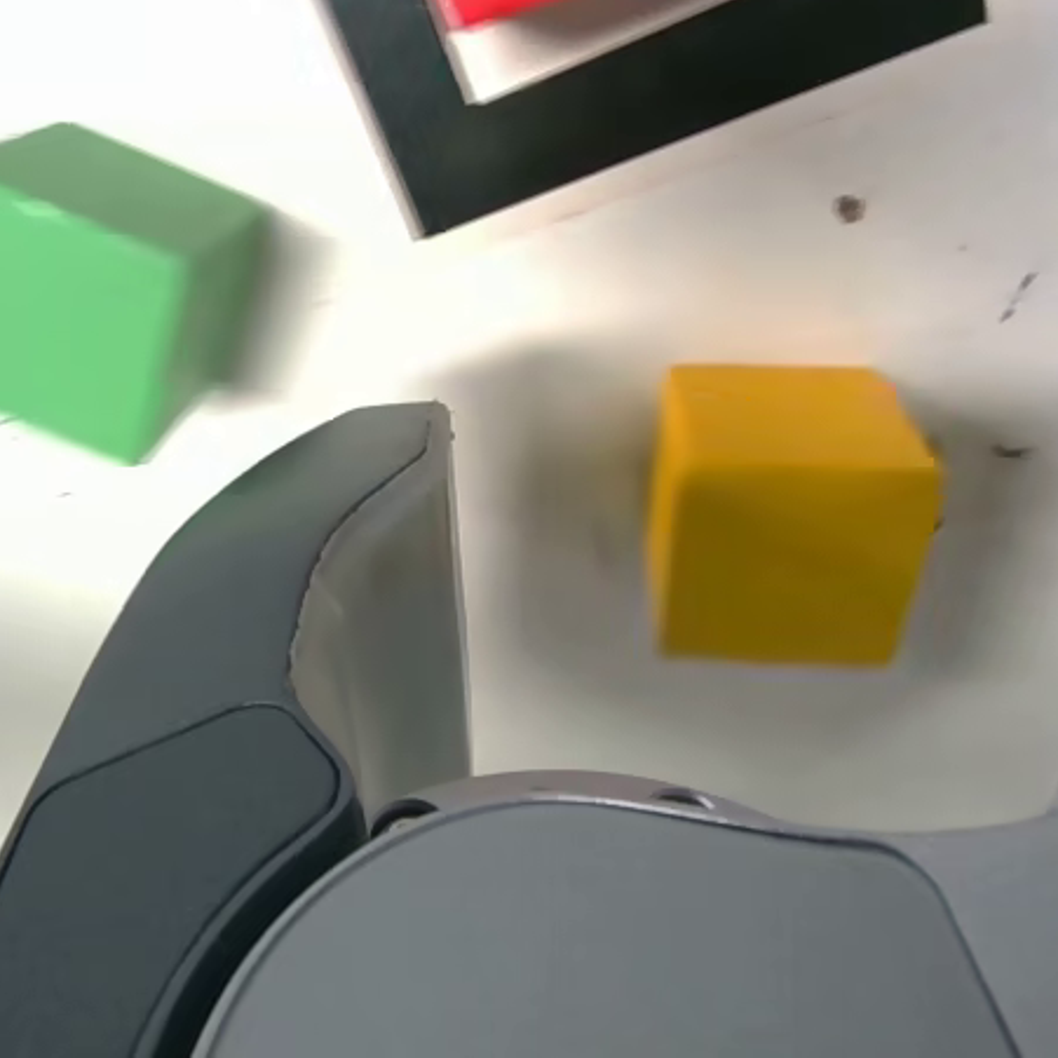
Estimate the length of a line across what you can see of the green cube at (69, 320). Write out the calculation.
True size ~ 5.3 cm
Edge pixels: (29, 422), (137, 150)
Size in pixels = sqrt((137 - 29)**2 + (422 - 150)**2) = 293 px
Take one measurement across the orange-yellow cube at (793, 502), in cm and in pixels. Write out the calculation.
True size ~ 5.4 cm
Edge pixels: (789, 665), (798, 367)
Size in pixels = sqrt((798 - 789)**2 + (665 - 367)**2) = 298 px
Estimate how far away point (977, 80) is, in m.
0.145
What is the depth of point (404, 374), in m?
0.185
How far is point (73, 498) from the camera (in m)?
0.212
